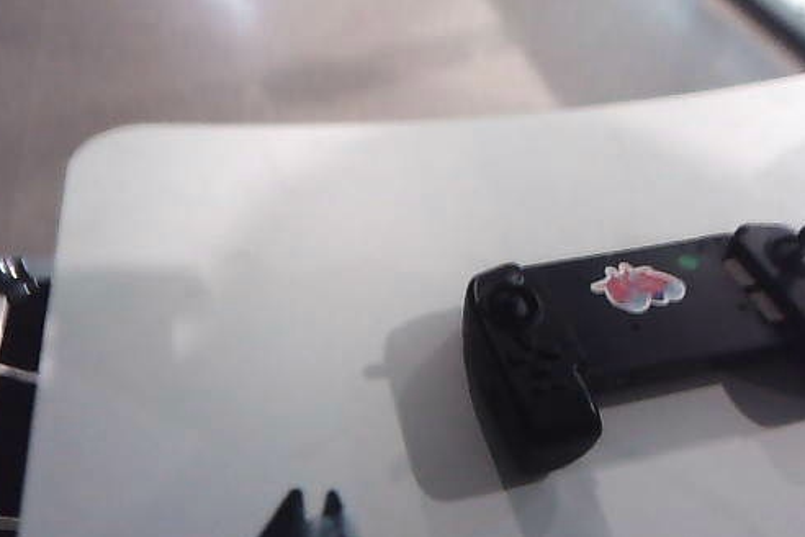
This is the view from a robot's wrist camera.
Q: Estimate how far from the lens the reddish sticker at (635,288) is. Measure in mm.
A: 411 mm.
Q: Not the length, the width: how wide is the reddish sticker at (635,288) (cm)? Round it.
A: 4 cm.
